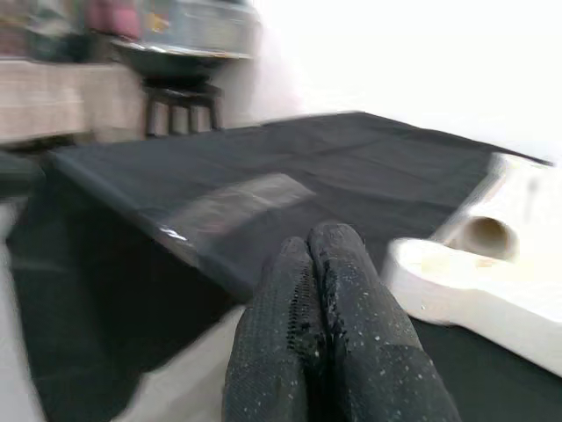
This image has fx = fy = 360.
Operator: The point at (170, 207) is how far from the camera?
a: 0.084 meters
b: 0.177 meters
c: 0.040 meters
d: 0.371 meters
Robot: d
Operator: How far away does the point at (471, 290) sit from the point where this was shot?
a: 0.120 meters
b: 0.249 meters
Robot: b
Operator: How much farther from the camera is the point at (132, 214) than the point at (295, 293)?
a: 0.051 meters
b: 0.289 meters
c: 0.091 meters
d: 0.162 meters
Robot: b
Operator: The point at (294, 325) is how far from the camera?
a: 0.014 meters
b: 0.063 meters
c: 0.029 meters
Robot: b
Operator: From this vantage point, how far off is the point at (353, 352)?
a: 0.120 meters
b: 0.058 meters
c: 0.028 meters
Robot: b
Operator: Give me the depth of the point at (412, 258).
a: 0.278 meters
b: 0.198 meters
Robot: a
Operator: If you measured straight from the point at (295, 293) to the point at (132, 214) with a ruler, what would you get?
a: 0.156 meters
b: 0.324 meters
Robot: b
